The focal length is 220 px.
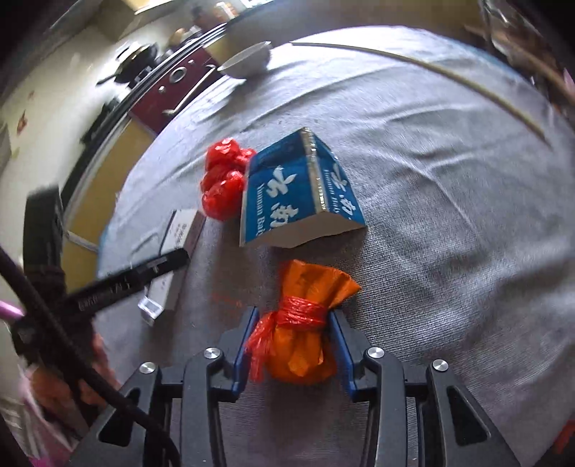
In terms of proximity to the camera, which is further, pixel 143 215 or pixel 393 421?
pixel 143 215

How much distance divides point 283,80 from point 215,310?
340mm

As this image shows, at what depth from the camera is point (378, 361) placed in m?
0.07

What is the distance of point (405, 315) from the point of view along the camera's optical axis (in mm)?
108

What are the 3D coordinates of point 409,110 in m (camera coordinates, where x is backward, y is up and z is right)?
(-0.152, 0.133, 0.110)

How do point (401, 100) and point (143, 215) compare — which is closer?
point (401, 100)

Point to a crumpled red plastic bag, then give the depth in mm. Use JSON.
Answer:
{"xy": [223, 180], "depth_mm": 154}

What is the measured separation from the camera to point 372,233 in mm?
133

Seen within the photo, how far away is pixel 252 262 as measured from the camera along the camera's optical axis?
6.53 inches

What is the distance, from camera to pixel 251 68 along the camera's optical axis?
0.30 meters

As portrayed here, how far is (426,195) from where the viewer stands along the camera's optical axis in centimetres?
12.4

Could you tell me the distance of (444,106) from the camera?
0.14m

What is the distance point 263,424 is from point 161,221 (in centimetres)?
26.5

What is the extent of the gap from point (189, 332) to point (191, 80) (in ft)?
3.24

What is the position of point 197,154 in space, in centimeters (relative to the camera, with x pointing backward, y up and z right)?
(-28.3, 14.6, -13.9)

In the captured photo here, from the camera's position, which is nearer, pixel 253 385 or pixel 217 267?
pixel 253 385

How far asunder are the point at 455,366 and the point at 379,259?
8.0 centimetres

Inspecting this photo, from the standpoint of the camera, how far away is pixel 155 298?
182mm
